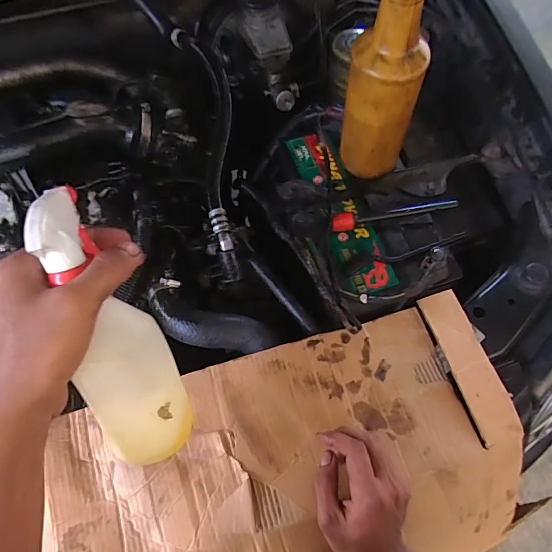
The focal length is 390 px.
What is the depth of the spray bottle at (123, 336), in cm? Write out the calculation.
Edges: (38, 197), (168, 459)
Actual size ≈ 21.6 cm
Apparent size = √((168 − 38)² + (459 − 197)²) = 292 px
Depth = focal length × actual size ÷ apparent size = 390 × 21.6 ÷ 292 = 28.8 cm
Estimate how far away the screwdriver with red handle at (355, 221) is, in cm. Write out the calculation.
Edges: (331, 221), (456, 206)
Actual size ≈ 17.1 cm
Apparent size = √((456 − 331)² + (221 − 206)²) = 126 px
Depth = focal length × actual size ÷ apparent size = 390 × 17.1 ÷ 126 = 52.9 cm
